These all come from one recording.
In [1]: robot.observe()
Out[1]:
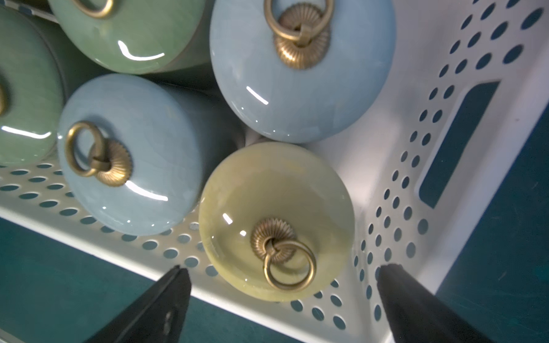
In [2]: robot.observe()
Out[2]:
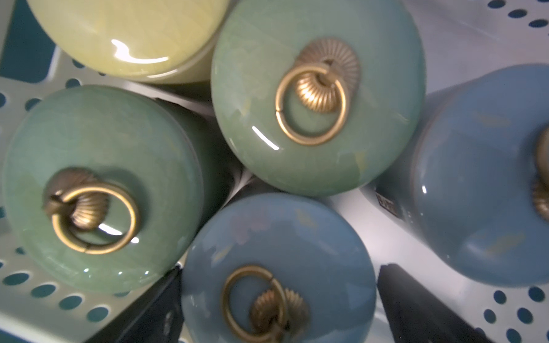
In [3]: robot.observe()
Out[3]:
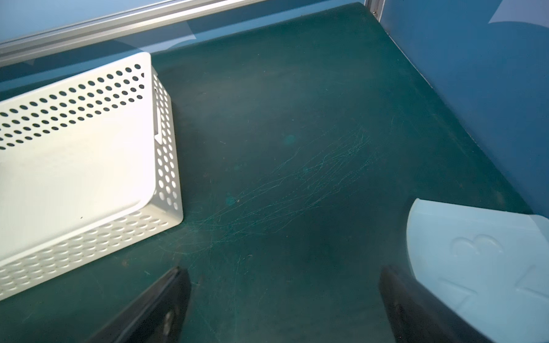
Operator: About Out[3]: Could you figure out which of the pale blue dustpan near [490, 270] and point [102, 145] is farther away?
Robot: Point [102, 145] is further away.
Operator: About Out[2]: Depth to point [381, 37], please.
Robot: Estimated at 6.6 centimetres.
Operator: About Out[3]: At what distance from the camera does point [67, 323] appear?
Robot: Somewhere near 24.4 centimetres.
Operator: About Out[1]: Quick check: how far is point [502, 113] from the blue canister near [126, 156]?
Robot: I get 18.1 centimetres.
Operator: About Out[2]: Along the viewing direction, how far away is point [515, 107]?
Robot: Approximately 6.8 centimetres.
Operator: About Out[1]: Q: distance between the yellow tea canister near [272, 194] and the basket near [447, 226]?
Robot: My estimate is 9.8 centimetres.
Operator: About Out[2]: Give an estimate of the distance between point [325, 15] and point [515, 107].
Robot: Approximately 7.1 centimetres.
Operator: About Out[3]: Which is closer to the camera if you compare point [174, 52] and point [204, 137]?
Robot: Point [204, 137] is closest.
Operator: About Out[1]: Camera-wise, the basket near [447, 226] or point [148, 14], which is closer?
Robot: Point [148, 14] is closer.
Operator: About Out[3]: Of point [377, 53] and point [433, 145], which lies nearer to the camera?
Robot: Point [433, 145], I think.
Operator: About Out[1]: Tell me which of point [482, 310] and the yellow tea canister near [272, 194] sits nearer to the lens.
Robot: The yellow tea canister near [272, 194] is closer.
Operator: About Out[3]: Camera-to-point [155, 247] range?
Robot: Roughly 27.1 centimetres from the viewpoint.
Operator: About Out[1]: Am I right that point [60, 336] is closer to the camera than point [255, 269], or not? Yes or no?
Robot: no
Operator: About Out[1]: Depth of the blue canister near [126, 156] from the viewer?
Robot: 9.6 centimetres or so.
